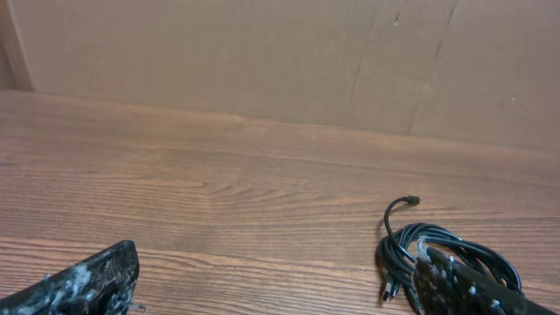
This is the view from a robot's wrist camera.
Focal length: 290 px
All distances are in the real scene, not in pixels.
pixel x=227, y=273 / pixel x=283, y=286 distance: 5.7 cm
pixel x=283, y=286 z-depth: 27.3 cm
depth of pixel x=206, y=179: 40.5 cm
